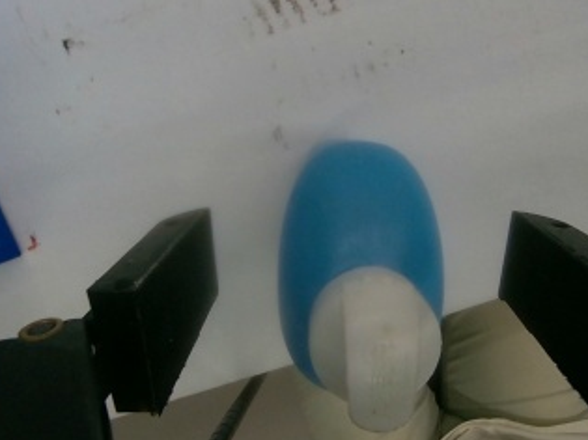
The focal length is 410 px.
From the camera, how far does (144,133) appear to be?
0.274 m

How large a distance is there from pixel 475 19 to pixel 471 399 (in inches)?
16.29

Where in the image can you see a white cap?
(379, 330)

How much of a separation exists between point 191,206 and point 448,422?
41.3 centimetres

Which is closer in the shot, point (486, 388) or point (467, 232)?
point (467, 232)

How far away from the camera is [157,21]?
0.854 ft

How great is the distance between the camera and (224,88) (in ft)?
0.875

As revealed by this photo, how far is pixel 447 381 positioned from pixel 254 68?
43.2 cm

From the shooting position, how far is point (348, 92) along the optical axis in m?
0.264

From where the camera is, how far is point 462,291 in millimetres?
288

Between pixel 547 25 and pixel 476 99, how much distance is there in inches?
2.52

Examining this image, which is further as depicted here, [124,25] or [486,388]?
[486,388]

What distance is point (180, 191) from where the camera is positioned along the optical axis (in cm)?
28.1

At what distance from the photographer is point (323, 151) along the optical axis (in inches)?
10.51

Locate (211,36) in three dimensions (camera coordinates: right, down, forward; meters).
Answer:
(-0.052, -0.117, 0.261)

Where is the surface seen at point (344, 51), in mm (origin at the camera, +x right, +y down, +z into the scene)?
(33, -109, 259)

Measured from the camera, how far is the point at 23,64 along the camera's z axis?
26.9cm

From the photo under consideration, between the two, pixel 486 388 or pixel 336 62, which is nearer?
pixel 336 62
